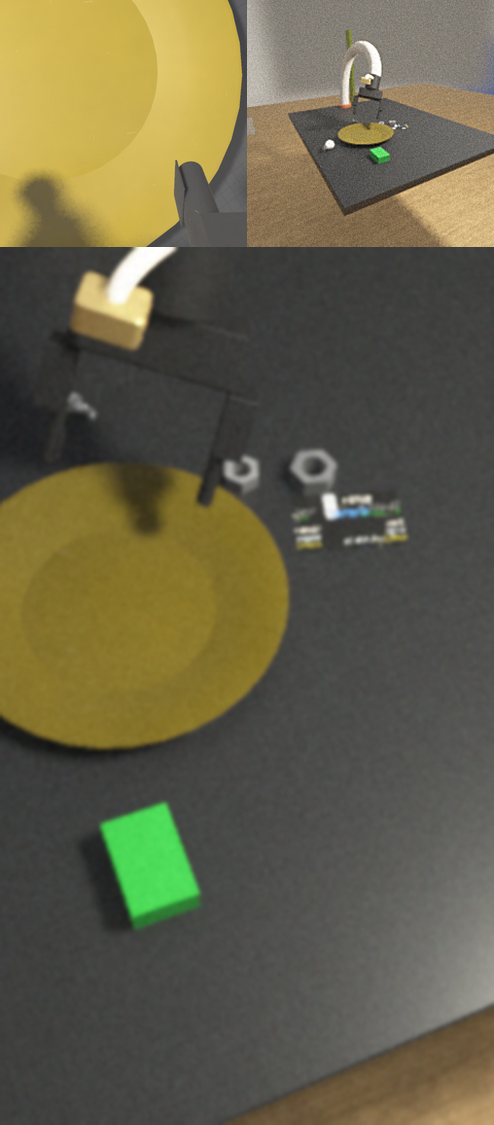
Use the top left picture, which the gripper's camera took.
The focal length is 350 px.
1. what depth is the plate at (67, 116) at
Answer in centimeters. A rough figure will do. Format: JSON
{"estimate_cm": 22}
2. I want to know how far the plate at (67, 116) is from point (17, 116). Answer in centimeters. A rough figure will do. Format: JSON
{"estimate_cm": 3}
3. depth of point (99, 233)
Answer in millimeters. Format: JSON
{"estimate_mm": 212}
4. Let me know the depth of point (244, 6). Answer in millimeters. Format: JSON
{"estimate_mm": 262}
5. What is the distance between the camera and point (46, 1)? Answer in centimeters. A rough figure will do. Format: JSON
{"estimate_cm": 23}
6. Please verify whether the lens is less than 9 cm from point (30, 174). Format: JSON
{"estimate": false}
